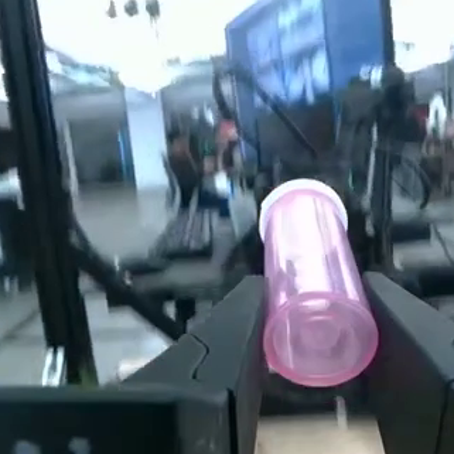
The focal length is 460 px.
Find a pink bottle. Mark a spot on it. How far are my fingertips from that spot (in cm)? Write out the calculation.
Where the fingertips would meet: at (308, 295), depth ≈ 10.9 cm
Pink bottle: at (321, 335), depth ≈ 8.9 cm
Forward = object depth − fingertip depth = 8.9 − 10.9 = -2.0 cm
Right of the fingertips ≈ 0.1 cm
Down from the fingertips ≈ 0.5 cm
Straight-line distance = √(forward² + right² + down²) = √((-2.0)² + 0.1² + 0.5²) = 2.1 cm
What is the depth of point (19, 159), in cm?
49.2
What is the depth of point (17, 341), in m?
2.986
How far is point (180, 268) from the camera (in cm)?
99.8
